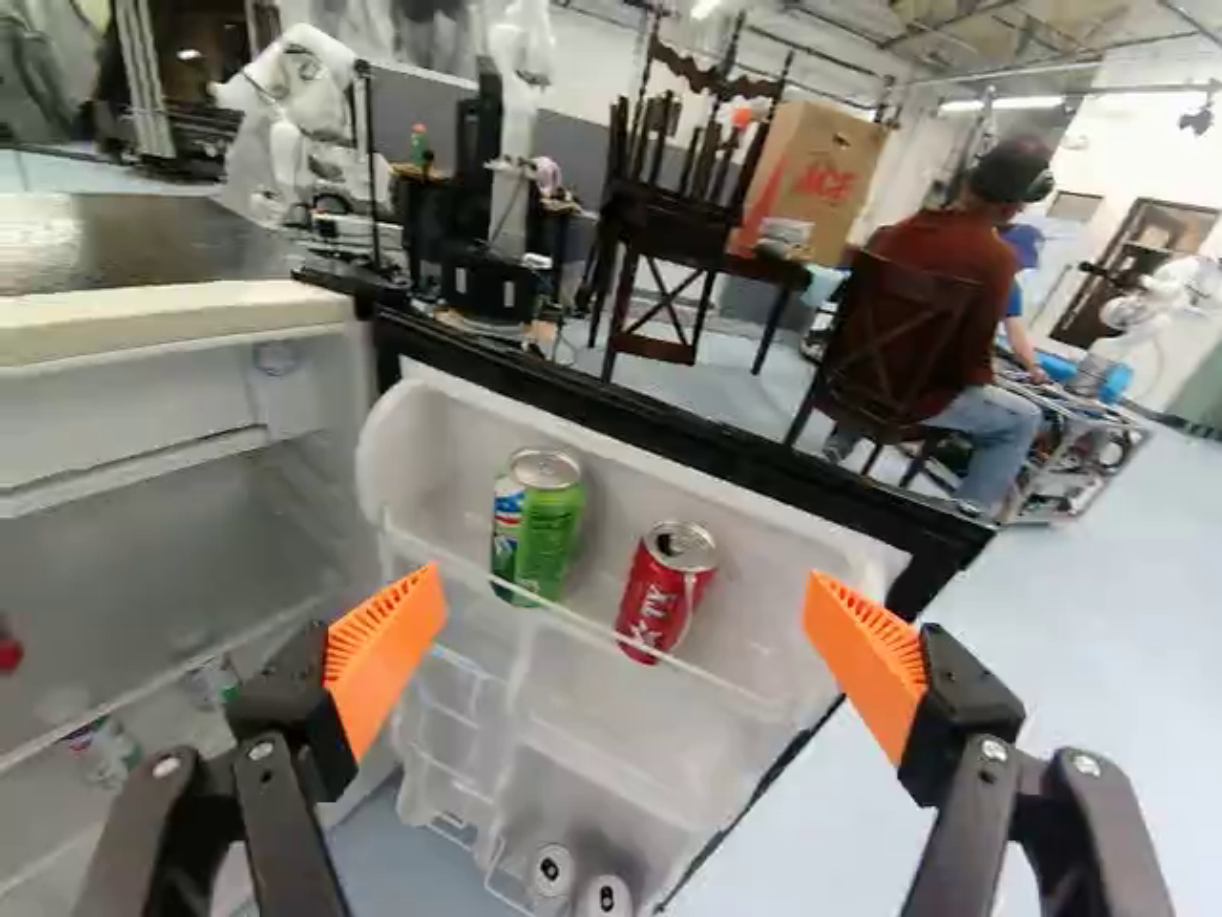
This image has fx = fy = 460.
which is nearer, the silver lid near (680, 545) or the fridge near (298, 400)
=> The silver lid, by the look of it.
